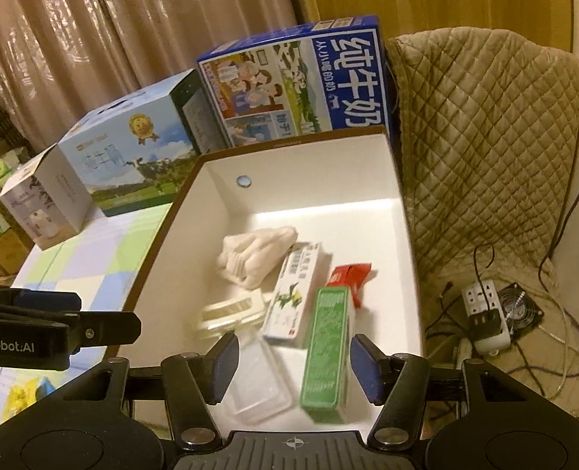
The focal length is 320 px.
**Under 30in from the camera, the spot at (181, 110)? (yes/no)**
Yes.

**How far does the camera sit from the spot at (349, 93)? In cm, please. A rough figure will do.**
About 45cm.

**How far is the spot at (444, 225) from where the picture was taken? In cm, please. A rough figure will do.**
About 63cm.

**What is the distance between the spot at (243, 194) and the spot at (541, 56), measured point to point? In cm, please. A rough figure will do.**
About 58cm.

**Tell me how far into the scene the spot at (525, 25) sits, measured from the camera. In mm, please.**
About 394mm.

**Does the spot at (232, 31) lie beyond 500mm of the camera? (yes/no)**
Yes.

